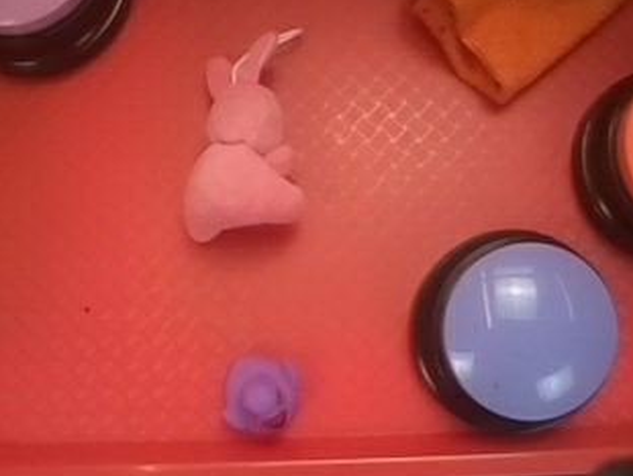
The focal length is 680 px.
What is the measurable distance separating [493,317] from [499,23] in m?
0.126

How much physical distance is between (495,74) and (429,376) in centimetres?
12.9

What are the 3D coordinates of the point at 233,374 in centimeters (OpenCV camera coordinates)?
(-3.4, 5.5, 27.0)

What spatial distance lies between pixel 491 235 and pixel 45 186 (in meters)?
0.193

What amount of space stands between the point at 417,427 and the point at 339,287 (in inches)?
2.69

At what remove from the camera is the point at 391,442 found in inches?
10.73

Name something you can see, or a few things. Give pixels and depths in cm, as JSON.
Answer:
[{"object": "red tray", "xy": [115, 419], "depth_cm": 27.6}, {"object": "lavender-blue button", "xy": [521, 329], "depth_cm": 25.3}, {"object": "small purple duck", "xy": [260, 391], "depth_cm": 26.1}, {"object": "small pink plush animal", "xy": [246, 154], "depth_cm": 26.7}]

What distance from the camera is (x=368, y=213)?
29.5 cm

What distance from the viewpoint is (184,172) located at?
0.978ft

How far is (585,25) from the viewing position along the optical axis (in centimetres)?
30.1

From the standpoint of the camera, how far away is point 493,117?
304 millimetres

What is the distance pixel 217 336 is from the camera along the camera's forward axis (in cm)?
28.4

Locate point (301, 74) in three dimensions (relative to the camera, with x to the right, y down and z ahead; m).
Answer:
(-0.007, -0.072, 0.307)

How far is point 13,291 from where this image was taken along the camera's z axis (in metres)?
0.287

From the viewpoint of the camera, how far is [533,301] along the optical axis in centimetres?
25.5
